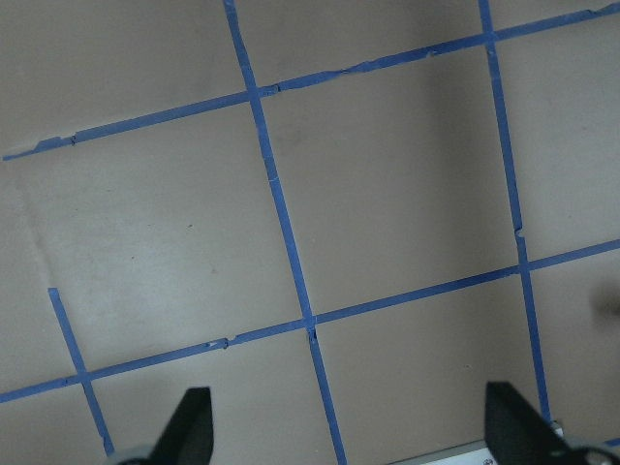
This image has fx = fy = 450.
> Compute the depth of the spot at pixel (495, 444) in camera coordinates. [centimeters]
13.7
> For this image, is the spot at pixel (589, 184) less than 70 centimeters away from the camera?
yes
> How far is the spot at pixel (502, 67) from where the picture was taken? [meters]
0.448
